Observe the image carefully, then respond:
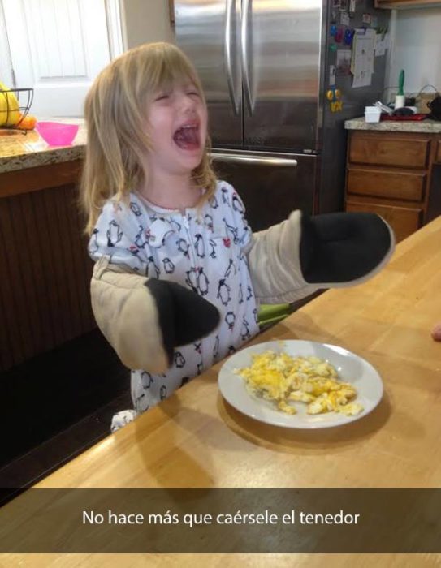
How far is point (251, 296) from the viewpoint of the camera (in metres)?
1.01

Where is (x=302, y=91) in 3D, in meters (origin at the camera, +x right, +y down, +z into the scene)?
(0.41, -0.97, 2.61)

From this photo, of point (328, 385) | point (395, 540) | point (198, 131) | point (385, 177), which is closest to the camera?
point (395, 540)

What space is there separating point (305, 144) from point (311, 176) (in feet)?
0.55

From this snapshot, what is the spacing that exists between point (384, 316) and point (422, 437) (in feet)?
1.04

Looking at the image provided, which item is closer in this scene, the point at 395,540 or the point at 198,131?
the point at 395,540

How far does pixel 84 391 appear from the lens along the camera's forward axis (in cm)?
194

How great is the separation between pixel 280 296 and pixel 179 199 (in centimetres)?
26

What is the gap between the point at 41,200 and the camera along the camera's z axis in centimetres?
187

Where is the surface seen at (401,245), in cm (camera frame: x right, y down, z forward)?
(41, -9, 118)

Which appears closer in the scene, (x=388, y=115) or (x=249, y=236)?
(x=249, y=236)

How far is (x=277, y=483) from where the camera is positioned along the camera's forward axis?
0.55 meters

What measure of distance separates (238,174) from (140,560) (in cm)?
267

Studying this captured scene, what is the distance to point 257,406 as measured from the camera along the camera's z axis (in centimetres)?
66

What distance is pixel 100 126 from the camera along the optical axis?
2.96ft

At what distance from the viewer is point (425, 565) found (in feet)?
1.51

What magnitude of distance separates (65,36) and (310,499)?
11.0 ft

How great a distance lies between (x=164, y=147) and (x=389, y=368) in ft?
1.68

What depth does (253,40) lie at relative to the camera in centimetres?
268

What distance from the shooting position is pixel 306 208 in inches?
111

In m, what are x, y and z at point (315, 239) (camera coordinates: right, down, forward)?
(0.14, -0.07, 0.78)

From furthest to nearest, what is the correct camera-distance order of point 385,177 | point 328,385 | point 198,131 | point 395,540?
point 385,177, point 198,131, point 328,385, point 395,540

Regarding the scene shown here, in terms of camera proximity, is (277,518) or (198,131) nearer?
(277,518)
